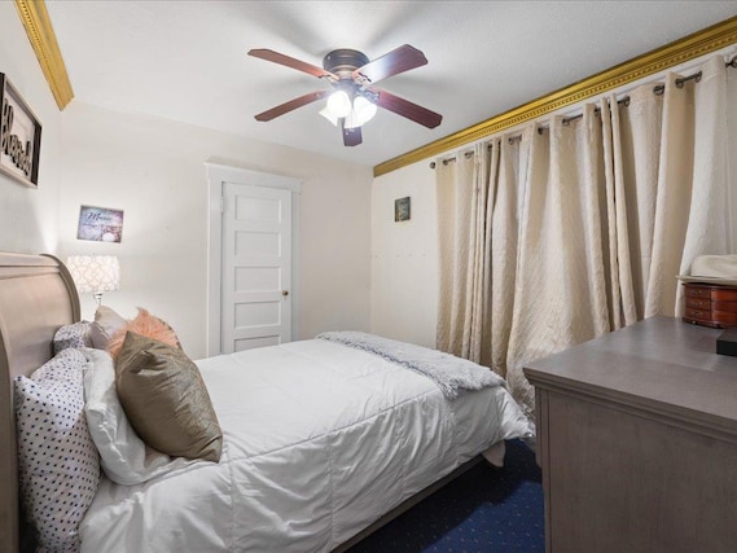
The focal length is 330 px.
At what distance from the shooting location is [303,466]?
1.22m

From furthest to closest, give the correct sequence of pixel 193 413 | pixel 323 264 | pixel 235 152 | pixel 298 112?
1. pixel 323 264
2. pixel 235 152
3. pixel 298 112
4. pixel 193 413

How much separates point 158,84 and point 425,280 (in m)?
2.72

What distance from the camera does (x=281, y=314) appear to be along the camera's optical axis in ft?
11.3

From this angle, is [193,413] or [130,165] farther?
[130,165]

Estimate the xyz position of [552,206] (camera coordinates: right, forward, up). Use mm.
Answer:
(1336, 2379, 507)

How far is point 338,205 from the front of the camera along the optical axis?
386 centimetres

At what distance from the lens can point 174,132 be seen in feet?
9.52

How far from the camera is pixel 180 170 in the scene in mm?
2945

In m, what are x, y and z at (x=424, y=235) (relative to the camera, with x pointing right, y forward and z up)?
(0.59, 3.49, 0.44)

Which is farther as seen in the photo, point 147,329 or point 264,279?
point 264,279

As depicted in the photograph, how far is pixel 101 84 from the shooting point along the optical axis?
7.61 ft

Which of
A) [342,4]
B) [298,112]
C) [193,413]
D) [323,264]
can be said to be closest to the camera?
[193,413]

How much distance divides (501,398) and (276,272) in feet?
7.94

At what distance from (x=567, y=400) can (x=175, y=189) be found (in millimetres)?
3226

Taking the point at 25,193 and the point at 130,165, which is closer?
the point at 25,193

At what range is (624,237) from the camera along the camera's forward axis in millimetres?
1980

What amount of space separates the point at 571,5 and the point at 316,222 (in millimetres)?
2727

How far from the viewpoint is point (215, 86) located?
233 cm

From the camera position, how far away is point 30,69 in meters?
1.74

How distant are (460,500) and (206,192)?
3.05 m

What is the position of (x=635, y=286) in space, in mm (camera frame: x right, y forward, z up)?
(1656, 2022, -65)

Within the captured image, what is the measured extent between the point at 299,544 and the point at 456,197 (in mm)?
2719
